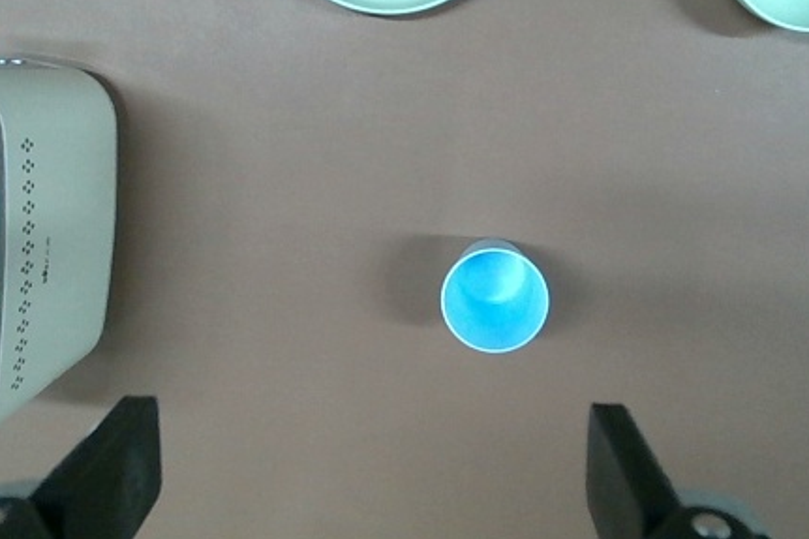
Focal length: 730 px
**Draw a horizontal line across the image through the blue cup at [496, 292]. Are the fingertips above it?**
No

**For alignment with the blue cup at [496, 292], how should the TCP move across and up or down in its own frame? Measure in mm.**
Right by 71 millimetres, down by 76 millimetres

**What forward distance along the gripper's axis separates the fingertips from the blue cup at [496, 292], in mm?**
~422 millimetres

